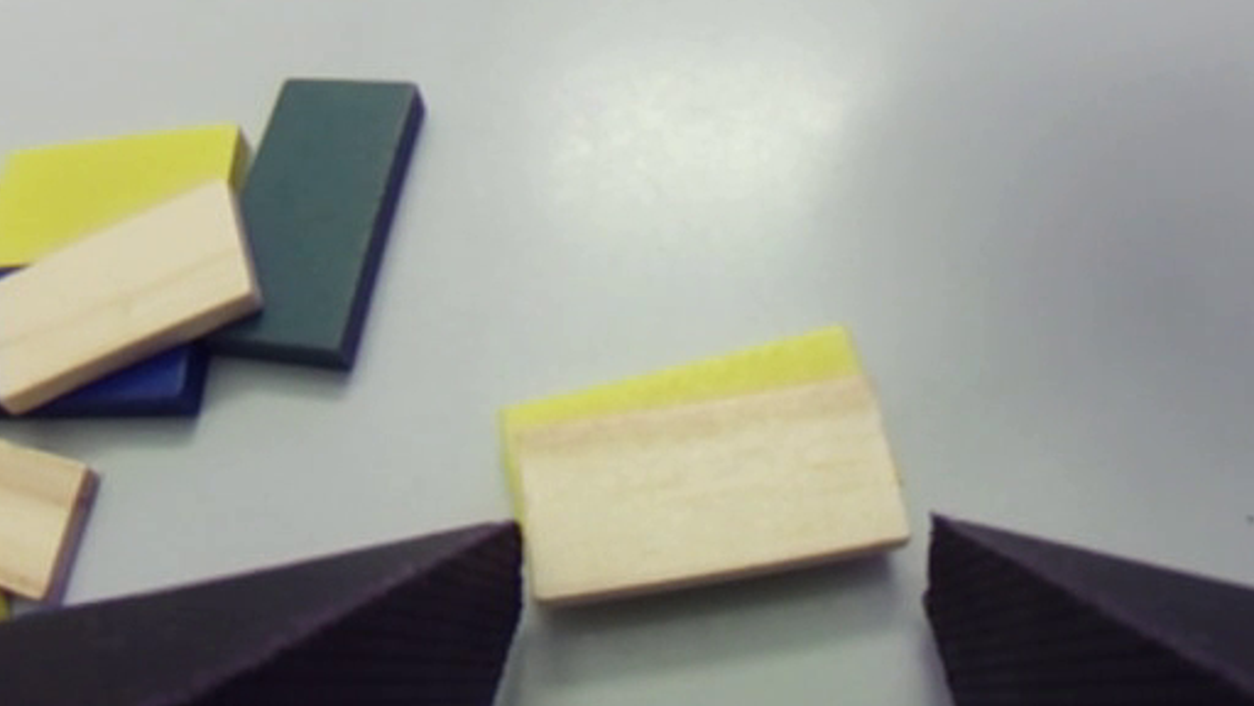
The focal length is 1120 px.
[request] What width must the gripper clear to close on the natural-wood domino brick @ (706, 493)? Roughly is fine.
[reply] The natural-wood domino brick @ (706, 493): about 20 mm.
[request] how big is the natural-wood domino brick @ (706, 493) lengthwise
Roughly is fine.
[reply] It's about 42 mm long.
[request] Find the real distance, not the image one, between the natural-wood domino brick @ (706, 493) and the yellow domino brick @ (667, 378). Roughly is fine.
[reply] Looks like 14 mm.
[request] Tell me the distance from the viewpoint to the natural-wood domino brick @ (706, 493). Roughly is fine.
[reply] Around 119 mm.
